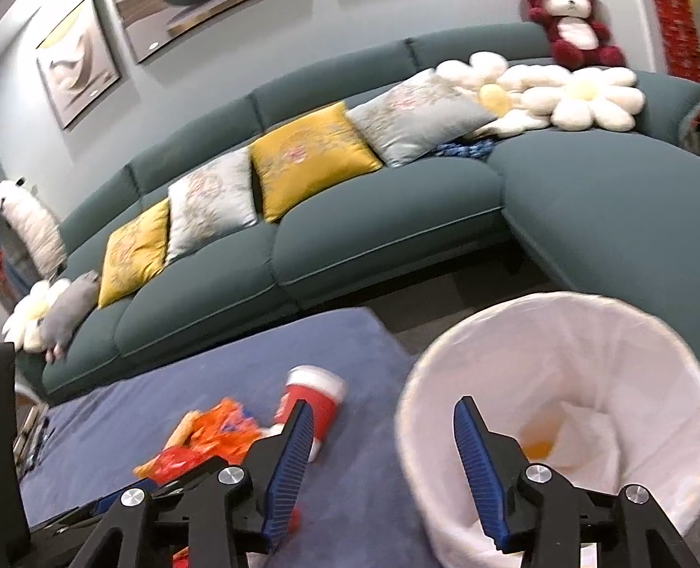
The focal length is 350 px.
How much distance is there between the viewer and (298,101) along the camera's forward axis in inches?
53.54

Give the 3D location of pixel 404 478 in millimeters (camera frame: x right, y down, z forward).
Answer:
(48, 178, 282)

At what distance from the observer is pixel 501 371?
1.044 feet

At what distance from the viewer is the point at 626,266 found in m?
0.445

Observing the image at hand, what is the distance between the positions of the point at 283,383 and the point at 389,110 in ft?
3.418

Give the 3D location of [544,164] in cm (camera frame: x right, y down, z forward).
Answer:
(51.5, -34.1, 80.0)

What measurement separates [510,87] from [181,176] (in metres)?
1.486

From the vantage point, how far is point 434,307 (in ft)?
3.676

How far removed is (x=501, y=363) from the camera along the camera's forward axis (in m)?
0.314

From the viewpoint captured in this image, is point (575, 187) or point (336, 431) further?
point (575, 187)

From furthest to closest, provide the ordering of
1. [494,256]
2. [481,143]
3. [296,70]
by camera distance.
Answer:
1. [296,70]
2. [494,256]
3. [481,143]

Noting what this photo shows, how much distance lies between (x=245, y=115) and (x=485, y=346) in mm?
1492

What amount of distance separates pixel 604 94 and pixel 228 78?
5.250ft

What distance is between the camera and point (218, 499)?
2.67 inches

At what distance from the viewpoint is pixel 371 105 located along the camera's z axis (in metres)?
1.200

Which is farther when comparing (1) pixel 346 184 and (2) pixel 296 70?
(2) pixel 296 70

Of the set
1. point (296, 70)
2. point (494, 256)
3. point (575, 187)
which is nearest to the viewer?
point (575, 187)

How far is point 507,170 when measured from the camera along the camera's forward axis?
891mm

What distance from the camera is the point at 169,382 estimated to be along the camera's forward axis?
21.93 inches

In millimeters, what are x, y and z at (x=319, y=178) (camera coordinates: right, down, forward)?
(-109, -364, 1157)

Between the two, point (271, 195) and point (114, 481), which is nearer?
point (114, 481)

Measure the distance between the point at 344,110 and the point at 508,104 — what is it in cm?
65.8

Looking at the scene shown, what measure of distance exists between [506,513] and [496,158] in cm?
110.4
